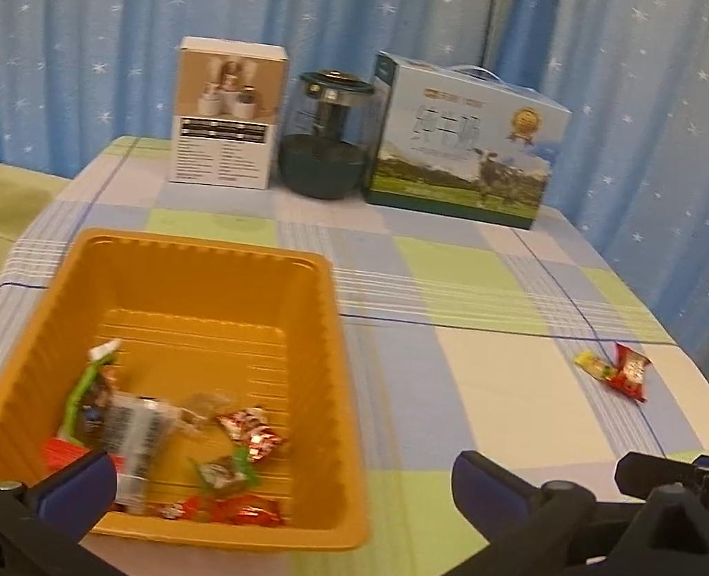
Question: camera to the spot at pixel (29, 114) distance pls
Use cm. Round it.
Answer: about 102 centimeters

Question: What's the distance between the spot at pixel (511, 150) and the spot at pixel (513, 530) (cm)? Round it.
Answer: about 70 centimeters

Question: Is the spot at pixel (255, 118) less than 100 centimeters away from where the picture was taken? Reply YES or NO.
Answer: YES

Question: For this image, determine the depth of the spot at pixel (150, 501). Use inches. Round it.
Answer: about 11 inches

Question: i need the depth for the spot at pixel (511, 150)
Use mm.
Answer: about 708 millimeters

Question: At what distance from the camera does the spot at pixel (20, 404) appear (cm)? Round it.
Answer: about 25 centimeters

